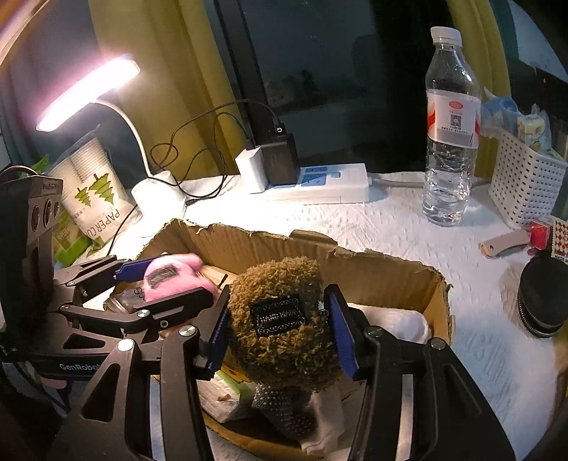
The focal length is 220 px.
What depth would a depth sensor at the camera report for pixel (433,104) (cm)? Return JSON.
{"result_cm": 14.1}
What's the depth of pixel (255,256) in this frame (cm)? Return JSON.
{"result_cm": 18.9}
Pixel (296,342): less than 3.7cm from camera? Return JSON.
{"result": false}
Estimate how far pixel (255,376) lies from pixel (433,351) in the physical scene. (Unit: cm) Return JSON.
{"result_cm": 7.7}
Say the depth of pixel (255,376). (Unit: cm) Return JSON.
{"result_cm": 8.3}
